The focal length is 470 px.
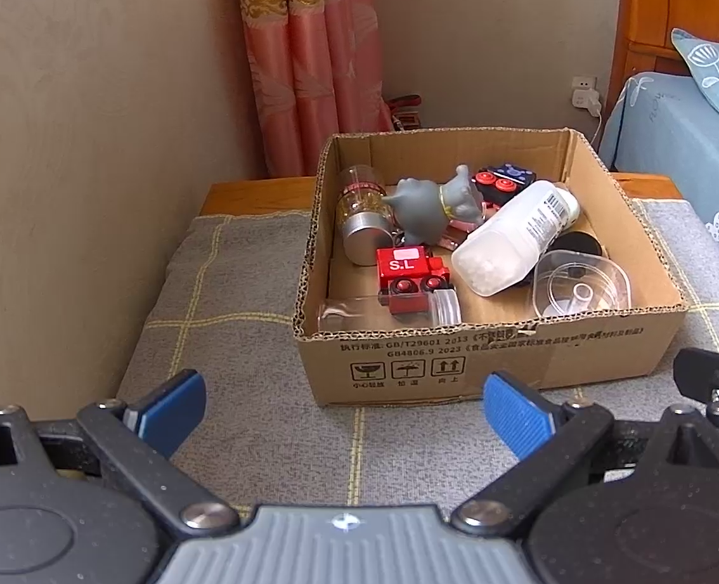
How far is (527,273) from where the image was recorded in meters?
0.317

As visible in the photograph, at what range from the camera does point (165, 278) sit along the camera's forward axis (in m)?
0.438

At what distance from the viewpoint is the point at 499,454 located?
0.282 m

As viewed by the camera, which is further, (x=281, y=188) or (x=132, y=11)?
(x=281, y=188)

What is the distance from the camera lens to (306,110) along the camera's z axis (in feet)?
2.232

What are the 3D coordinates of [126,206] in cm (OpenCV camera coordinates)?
(-20.6, -7.4, 37.7)

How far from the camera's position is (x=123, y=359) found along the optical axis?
0.364m

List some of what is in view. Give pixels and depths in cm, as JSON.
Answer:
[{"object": "mat", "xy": [237, 296], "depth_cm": 38.9}, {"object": "figurine", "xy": [432, 207], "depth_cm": 36.5}, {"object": "toy train", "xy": [407, 270], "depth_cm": 33.7}, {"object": "cardboard box", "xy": [489, 352], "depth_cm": 27.1}]

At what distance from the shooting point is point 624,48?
101.9cm

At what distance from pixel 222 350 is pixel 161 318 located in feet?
0.239

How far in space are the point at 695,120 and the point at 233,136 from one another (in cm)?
98.5

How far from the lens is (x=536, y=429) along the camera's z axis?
10.6 centimetres

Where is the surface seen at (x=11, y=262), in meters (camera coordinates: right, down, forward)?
(-0.214, -0.015, 0.234)

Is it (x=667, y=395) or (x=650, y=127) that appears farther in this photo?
(x=650, y=127)

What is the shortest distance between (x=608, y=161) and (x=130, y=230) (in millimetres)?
1264

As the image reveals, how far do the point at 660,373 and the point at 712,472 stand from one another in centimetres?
30.0

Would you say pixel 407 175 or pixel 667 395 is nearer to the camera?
pixel 667 395

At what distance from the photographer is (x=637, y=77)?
1.006m
